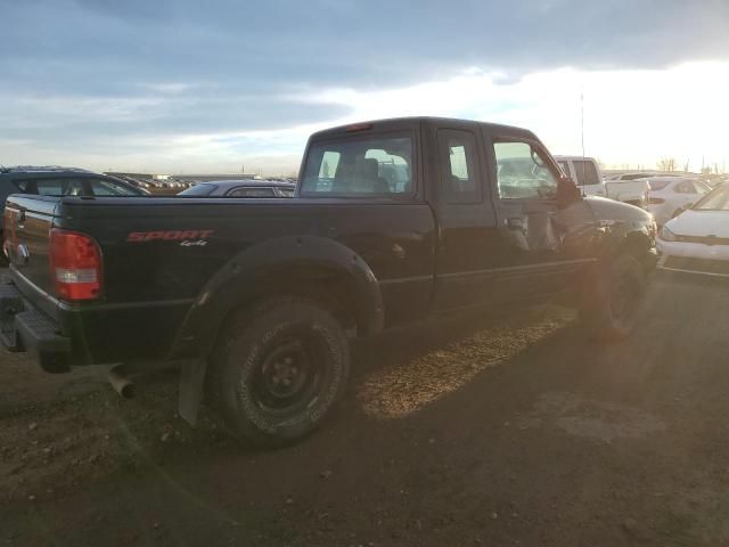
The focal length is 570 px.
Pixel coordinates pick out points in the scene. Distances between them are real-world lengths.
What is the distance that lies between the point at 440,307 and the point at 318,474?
156cm

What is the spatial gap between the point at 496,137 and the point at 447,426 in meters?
2.32

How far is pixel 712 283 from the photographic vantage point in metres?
7.89

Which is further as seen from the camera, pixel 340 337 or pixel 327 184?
pixel 327 184

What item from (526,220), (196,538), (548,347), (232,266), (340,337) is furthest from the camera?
(548,347)

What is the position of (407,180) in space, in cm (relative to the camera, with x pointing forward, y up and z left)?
(421, 68, -31)

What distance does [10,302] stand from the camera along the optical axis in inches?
137

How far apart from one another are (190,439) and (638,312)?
17.7ft

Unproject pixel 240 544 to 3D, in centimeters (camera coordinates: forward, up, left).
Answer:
(255, -120, 55)

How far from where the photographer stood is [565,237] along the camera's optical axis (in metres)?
4.98

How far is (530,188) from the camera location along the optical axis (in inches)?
191

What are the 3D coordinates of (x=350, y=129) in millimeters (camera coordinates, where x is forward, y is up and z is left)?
(4797, 1202, 119)

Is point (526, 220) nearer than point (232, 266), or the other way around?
point (232, 266)

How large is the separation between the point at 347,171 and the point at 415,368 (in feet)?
5.79

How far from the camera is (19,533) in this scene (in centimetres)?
262

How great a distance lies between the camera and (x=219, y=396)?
320 cm

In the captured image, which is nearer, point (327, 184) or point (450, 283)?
point (450, 283)

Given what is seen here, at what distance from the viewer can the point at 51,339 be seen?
2.79 m

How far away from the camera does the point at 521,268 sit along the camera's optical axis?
4.64 meters

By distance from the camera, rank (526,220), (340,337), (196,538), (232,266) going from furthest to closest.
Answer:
(526,220)
(340,337)
(232,266)
(196,538)

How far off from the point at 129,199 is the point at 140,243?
0.88 ft

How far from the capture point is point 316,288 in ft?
11.9

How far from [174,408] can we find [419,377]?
1895 mm
